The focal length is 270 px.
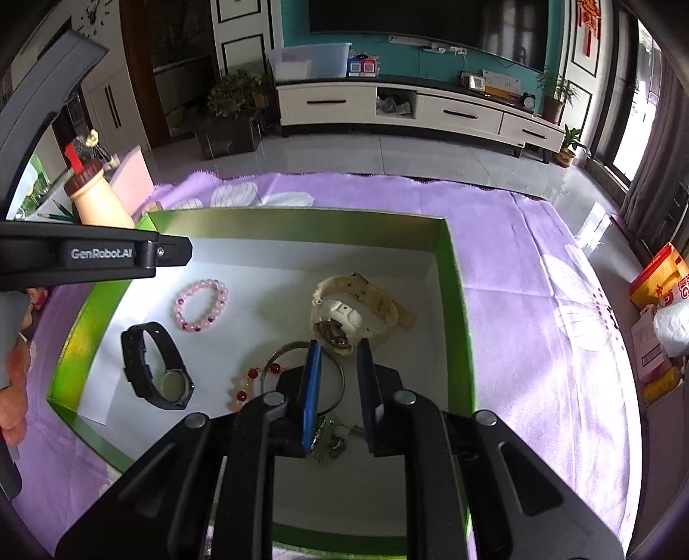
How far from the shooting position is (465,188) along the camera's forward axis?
34.3 cm

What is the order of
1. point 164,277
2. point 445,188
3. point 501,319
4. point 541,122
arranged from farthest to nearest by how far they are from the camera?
point 541,122 > point 445,188 > point 164,277 > point 501,319

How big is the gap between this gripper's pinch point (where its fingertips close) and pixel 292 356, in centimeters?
7.8

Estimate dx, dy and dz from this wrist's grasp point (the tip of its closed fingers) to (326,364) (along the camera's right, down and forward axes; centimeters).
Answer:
(-1.2, 2.6, 6.1)

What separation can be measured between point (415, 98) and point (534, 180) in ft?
3.014

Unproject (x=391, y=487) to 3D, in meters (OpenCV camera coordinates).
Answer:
(0.033, 0.133, 0.130)

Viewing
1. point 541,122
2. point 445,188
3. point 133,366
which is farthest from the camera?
point 541,122

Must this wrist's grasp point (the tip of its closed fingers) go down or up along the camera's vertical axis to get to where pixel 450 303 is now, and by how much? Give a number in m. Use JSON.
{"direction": "up", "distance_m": 0.022}

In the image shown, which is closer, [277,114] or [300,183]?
[300,183]

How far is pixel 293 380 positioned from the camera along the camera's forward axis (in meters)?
0.091

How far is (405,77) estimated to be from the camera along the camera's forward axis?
4.458 ft

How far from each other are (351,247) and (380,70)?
1.846m

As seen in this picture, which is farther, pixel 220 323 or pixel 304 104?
pixel 304 104

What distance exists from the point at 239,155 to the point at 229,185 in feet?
4.409

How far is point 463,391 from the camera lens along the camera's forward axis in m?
0.114

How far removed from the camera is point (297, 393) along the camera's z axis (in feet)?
0.275

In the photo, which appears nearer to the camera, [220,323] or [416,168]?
[220,323]

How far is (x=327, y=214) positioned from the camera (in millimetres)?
193

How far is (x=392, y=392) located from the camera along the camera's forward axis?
0.082 meters

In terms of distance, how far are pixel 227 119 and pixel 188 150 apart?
58.2 centimetres

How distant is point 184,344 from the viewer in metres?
0.200

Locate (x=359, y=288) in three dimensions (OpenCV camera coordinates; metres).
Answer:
(0.016, 0.007, 0.215)

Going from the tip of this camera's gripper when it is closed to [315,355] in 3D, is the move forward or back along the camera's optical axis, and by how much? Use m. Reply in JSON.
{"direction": "back", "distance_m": 0.025}

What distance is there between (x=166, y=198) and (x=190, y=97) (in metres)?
3.196

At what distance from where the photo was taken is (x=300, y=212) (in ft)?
0.637

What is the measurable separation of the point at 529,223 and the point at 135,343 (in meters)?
0.448

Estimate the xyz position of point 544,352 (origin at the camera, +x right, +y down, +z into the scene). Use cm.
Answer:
(18.6, 6.5, 18.3)
